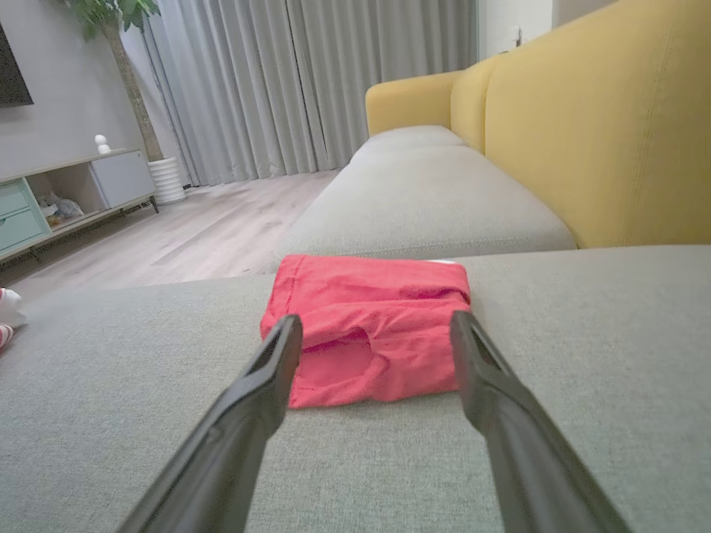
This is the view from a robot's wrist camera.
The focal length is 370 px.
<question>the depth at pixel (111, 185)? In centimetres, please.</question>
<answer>256.3 centimetres</answer>
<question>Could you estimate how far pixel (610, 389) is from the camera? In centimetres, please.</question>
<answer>21.8 centimetres</answer>
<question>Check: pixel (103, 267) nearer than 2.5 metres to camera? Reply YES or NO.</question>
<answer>YES</answer>
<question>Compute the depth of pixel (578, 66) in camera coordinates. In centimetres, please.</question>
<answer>65.0 centimetres</answer>
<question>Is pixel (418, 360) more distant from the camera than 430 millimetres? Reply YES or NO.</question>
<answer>NO</answer>
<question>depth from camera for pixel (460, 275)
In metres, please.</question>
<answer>0.307 metres</answer>
